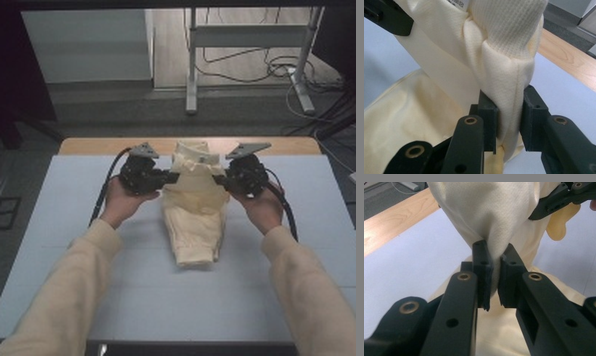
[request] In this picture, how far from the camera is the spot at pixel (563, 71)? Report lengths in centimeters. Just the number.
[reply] 25.9
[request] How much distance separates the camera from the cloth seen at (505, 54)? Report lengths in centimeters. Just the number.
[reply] 6.9
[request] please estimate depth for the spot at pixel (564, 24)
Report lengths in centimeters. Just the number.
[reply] 135.0
